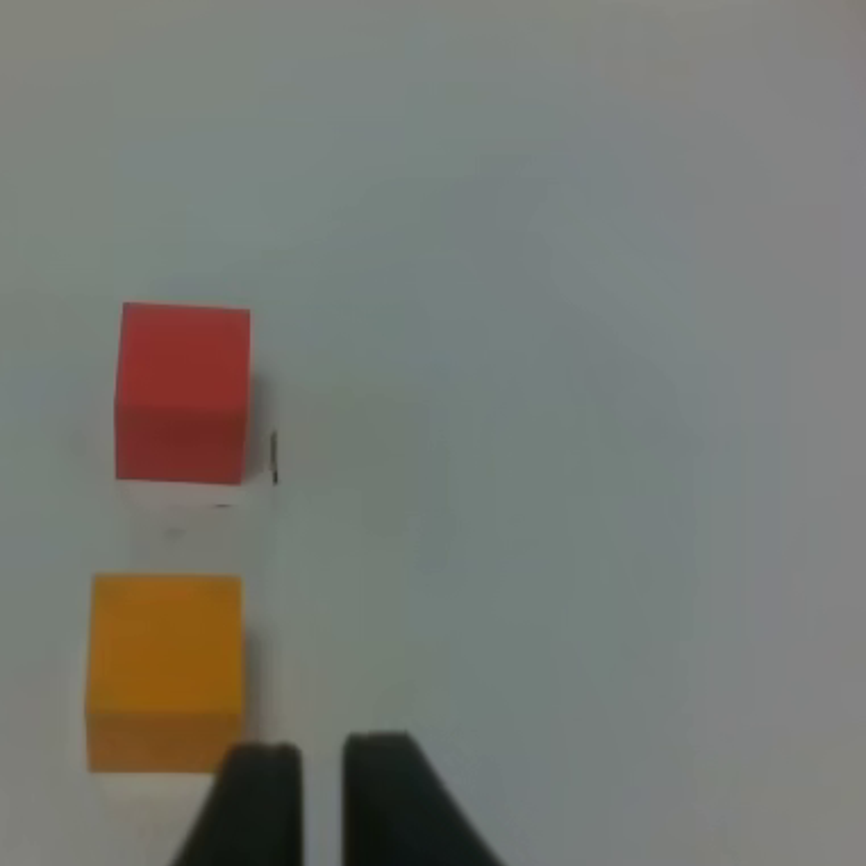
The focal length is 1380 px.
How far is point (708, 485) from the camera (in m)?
0.453
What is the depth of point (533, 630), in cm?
41.4
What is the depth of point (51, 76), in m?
0.560
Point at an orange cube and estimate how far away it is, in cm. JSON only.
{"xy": [164, 646], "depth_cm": 35.9}
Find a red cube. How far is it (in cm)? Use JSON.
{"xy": [180, 407], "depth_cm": 40.9}
